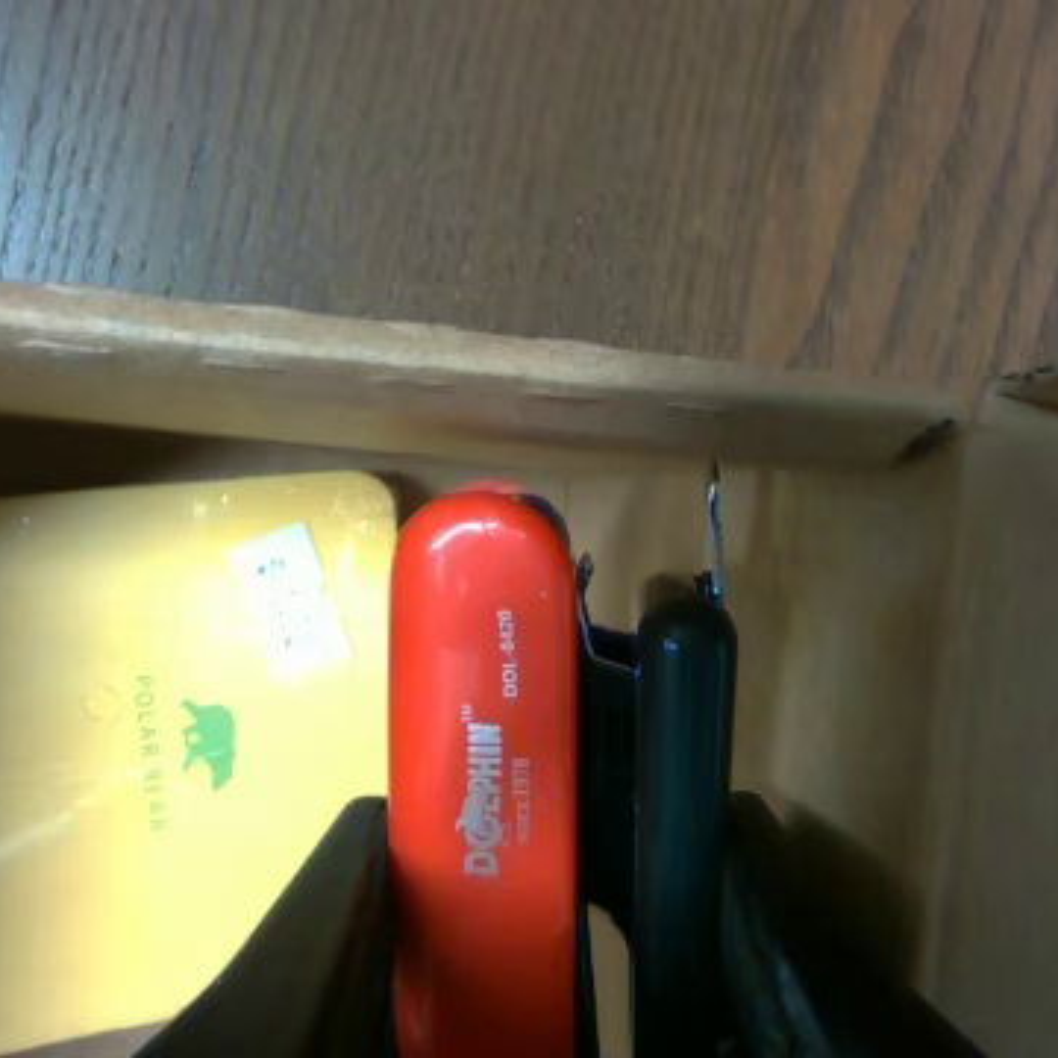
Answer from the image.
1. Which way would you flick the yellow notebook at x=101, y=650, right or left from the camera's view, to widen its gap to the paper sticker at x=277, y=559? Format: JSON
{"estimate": "left"}
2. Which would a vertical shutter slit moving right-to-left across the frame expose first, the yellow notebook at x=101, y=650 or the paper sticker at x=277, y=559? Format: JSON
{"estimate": "the paper sticker"}
